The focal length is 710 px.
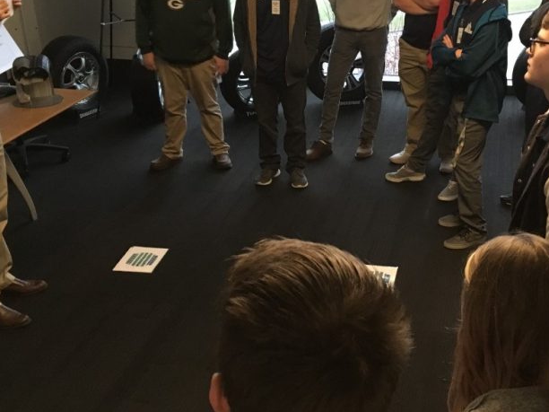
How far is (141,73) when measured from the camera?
17.9 feet

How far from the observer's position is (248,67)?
431 cm

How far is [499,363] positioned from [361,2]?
3.68 m

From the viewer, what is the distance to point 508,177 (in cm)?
440

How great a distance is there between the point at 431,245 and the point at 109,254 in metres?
1.69

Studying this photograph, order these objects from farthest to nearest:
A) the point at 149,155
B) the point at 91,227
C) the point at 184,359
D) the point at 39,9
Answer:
1. the point at 39,9
2. the point at 149,155
3. the point at 91,227
4. the point at 184,359

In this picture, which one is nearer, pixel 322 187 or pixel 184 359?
pixel 184 359

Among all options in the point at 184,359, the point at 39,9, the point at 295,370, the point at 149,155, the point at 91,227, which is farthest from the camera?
the point at 39,9

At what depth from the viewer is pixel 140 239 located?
3931 millimetres

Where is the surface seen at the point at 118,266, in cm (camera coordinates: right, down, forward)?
(-79, 31, 368)

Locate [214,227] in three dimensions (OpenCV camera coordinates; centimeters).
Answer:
(-33, 12, 400)

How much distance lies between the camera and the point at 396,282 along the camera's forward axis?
132 inches

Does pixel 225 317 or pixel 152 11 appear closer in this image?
pixel 225 317

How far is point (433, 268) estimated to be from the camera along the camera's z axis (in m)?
3.47

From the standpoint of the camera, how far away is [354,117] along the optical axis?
562cm

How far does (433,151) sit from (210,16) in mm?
1650

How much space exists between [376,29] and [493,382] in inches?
144

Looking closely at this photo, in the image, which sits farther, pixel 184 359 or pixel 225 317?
pixel 184 359

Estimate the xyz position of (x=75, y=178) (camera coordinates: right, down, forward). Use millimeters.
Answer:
(-1298, -183, 4762)

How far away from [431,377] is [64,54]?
3.84 meters

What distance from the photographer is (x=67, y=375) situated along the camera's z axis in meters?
2.90

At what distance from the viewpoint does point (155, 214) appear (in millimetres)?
4202

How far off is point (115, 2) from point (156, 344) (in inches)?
176
